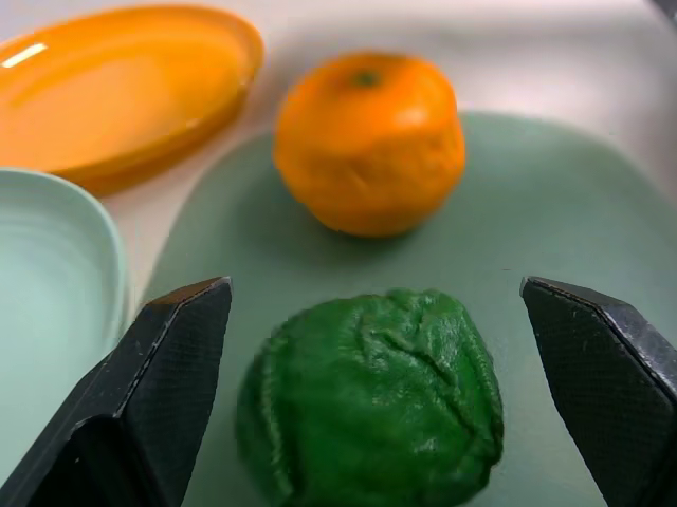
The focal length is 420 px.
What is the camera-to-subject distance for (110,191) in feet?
0.74

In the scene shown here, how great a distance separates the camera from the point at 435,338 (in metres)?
0.10

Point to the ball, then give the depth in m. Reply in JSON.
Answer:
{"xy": [370, 396], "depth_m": 0.088}

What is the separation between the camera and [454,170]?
0.16 m

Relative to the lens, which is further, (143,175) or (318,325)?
(143,175)

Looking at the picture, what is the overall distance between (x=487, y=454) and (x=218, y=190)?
0.585ft

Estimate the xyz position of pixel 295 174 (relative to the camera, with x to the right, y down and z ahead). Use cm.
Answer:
(-1.6, -3.0, 15.5)

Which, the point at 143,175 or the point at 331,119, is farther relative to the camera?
the point at 143,175

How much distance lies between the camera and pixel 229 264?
0.18 meters

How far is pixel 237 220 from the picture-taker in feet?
0.67

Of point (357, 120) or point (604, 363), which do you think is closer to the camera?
point (604, 363)

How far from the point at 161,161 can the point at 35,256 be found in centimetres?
7.7

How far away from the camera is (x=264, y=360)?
0.10 meters

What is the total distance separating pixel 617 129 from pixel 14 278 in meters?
0.32

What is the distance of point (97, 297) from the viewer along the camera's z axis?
17.6 cm

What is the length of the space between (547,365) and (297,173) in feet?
0.34

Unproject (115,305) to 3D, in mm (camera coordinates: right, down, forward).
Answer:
(-88, 20, 163)

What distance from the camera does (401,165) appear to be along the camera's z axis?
0.14 m
